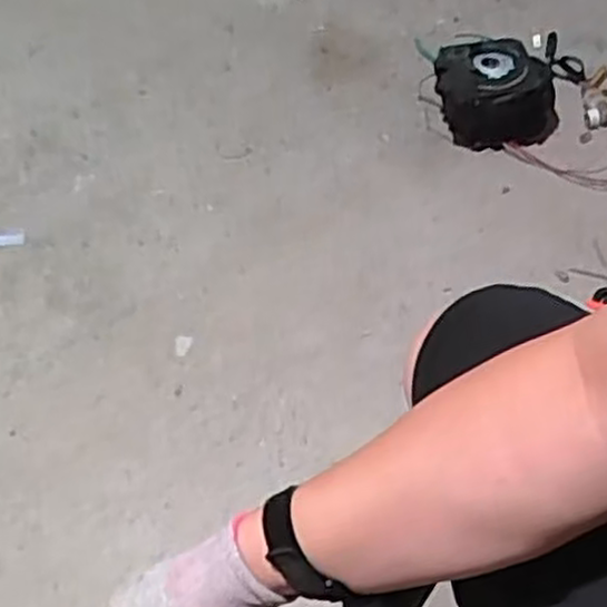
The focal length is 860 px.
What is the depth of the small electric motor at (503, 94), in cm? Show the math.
Edge pixels: (436, 93), (555, 93)
Actual size: about 19.3 cm
Apparent size = 555 - 436 = 119 px
Distance = focal length * actual size / apparent size = 860 * 19.3 / 119 = 139.5 cm
